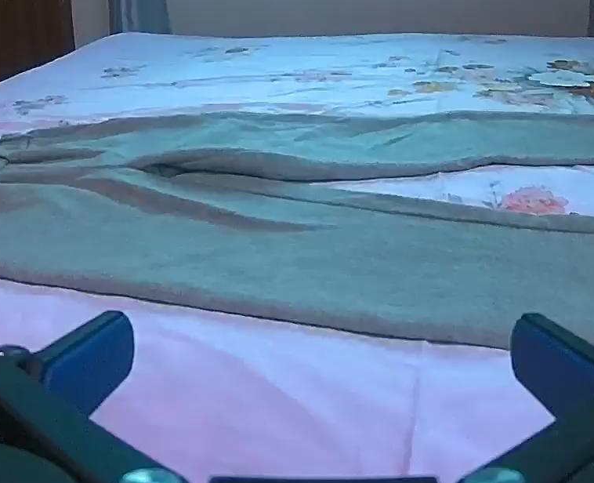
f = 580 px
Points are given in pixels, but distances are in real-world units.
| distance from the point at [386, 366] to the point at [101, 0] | 83.3 inches |
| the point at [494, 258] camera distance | 16.0 inches |
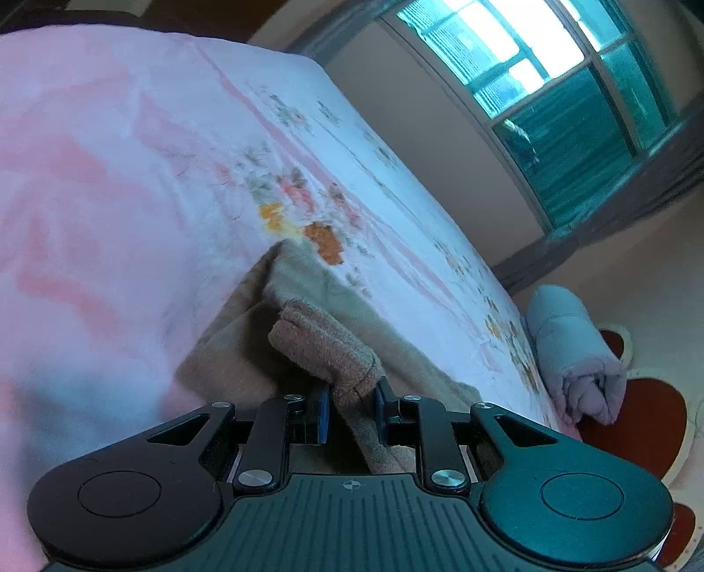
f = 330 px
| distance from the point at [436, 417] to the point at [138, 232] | 7.3 inches |
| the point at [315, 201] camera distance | 15.2 inches |
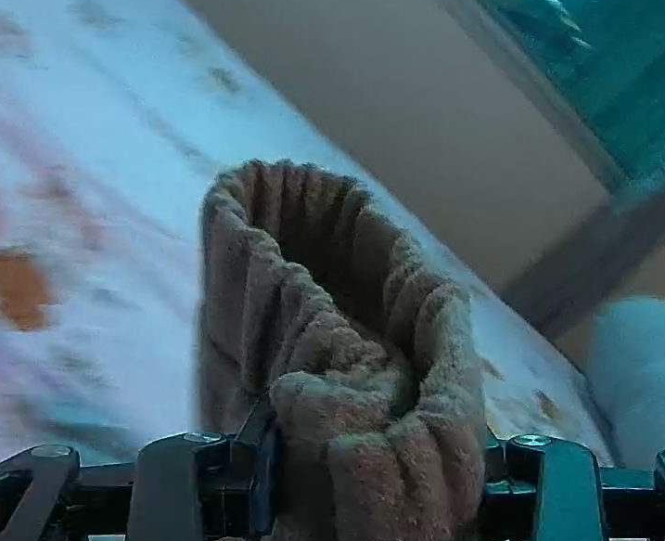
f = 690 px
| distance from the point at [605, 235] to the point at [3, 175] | 69.0 inches |
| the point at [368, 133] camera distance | 69.3 inches |
